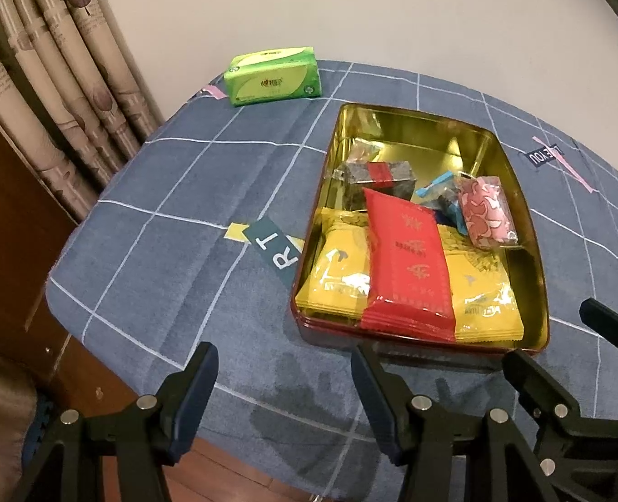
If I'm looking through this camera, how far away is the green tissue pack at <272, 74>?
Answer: Somewhere near 33.8 cm.
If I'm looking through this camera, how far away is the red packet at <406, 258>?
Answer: Somewhere near 16.1 cm.
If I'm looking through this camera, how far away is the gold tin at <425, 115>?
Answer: Somewhere near 25.9 cm.
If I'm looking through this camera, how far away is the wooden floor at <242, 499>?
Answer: Somewhere near 48.0 cm.
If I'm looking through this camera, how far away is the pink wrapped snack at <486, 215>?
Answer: Somewhere near 16.9 cm.
